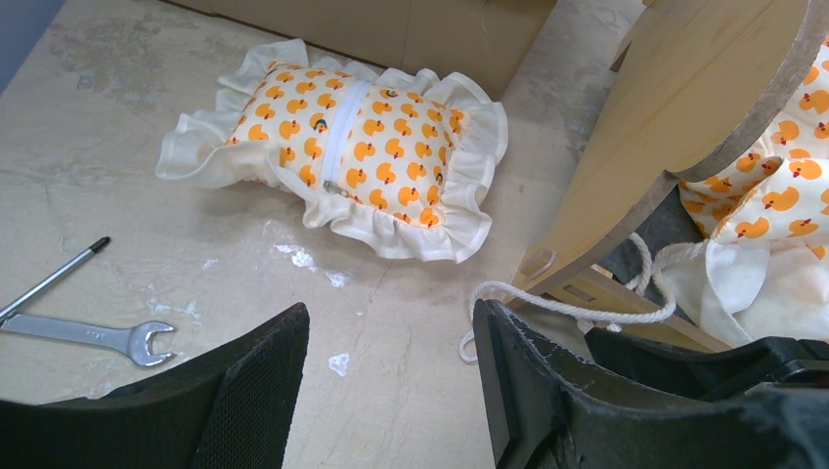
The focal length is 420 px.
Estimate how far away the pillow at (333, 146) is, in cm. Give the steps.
Actual size: about 26.0 cm
Edge pixels: (182, 115), (490, 179)
Size in the image = sqrt((490 - 182)^2 + (179 - 115)^2) = 315 px
Distance from the camera = focal length * actual size / size in the image = 420 * 26.0 / 315 = 34.7 cm
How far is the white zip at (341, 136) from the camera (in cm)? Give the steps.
Actual size: about 9.7 cm
Edge pixels: (327, 190), (357, 81)
Size in the image = sqrt((357 - 327)^2 + (190 - 81)^2) = 113 px
Distance from the camera = focal length * actual size / size in the image = 420 * 9.7 / 113 = 36.1 cm
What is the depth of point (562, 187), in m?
0.421
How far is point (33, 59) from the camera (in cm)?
38.1
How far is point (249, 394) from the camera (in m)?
0.093
